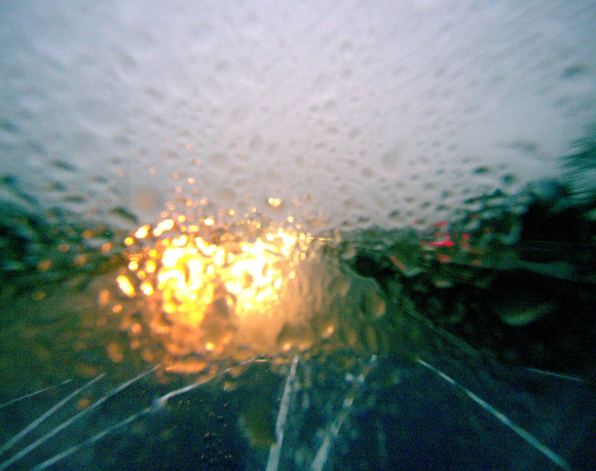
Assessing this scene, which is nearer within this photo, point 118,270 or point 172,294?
point 172,294

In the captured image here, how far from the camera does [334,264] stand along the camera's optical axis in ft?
42.6

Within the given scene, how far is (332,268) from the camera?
1131 cm

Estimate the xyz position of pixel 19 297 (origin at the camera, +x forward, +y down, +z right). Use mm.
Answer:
(7511, 2030, -9061)

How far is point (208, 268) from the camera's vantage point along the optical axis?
1351cm

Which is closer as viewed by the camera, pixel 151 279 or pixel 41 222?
pixel 151 279

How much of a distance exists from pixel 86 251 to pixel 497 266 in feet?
160

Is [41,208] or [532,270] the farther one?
[41,208]

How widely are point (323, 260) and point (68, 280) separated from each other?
12.9 m

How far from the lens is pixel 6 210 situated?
1238 inches

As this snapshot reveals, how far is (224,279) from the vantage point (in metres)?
9.42

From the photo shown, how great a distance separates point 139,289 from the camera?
8196 mm

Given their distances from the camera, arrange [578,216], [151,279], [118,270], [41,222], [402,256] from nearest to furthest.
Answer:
[402,256]
[151,279]
[118,270]
[578,216]
[41,222]

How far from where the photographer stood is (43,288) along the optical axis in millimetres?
8917

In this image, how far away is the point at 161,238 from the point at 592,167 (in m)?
96.0

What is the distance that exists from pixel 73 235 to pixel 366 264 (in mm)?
86955

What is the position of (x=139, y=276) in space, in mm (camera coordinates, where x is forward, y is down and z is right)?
(11324, 2026, -7749)

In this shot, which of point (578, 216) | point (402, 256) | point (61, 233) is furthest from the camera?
point (61, 233)

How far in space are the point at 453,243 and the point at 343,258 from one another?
7813mm

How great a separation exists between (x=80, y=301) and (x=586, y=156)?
43196mm

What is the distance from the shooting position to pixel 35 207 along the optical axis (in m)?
43.8

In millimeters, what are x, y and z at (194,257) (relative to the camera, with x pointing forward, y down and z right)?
(20184, 1898, -8987)

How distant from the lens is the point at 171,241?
78.7 meters
